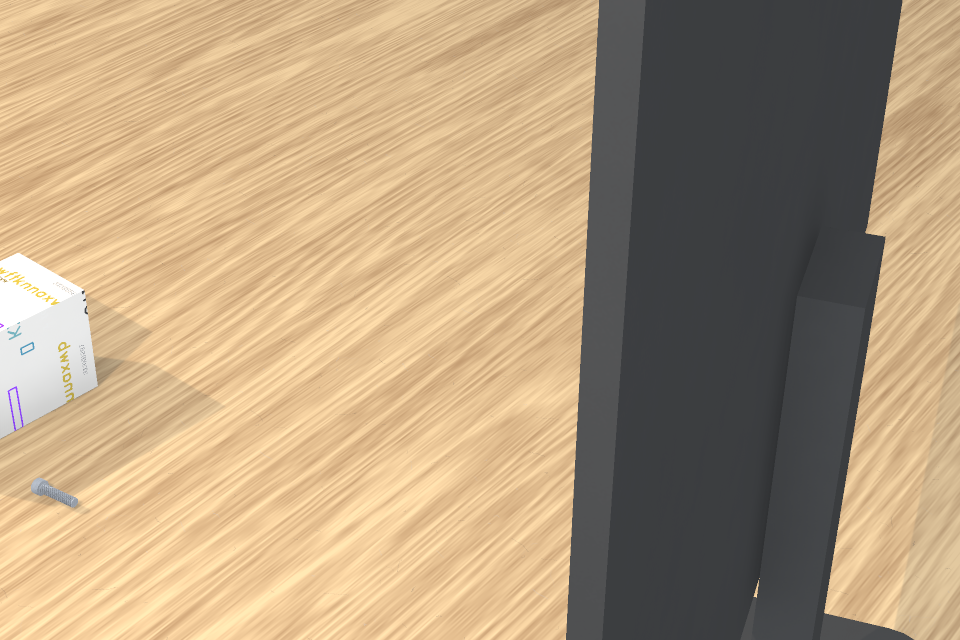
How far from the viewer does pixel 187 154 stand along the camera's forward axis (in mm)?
1312

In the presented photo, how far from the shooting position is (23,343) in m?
0.991

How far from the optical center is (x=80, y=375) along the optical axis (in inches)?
40.78

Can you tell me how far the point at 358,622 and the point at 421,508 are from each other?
0.098m

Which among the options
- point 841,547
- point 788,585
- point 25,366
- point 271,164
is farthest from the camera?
point 271,164

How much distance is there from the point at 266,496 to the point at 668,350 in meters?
0.618

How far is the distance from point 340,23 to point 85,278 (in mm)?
463

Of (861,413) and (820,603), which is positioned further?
(861,413)

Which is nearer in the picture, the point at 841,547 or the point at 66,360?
the point at 841,547

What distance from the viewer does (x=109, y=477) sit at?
976 mm

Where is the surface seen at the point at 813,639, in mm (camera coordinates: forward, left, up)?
(718, -142, -136)

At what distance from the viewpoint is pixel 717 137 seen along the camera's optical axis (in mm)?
384

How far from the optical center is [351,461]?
39.03 inches

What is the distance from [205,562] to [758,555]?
0.347 metres

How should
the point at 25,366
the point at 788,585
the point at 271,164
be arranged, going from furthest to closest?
the point at 271,164
the point at 25,366
the point at 788,585

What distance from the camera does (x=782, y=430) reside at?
657mm

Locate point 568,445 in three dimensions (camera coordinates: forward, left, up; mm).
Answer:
(1006, -53, -75)

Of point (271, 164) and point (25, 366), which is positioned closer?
point (25, 366)

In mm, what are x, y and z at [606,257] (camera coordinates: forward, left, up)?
(312, -23, 12)

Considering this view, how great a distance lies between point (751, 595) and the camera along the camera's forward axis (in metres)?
0.696

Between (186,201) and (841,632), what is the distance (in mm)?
610

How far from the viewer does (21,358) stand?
0.994 meters

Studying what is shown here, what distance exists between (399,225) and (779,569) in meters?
0.585
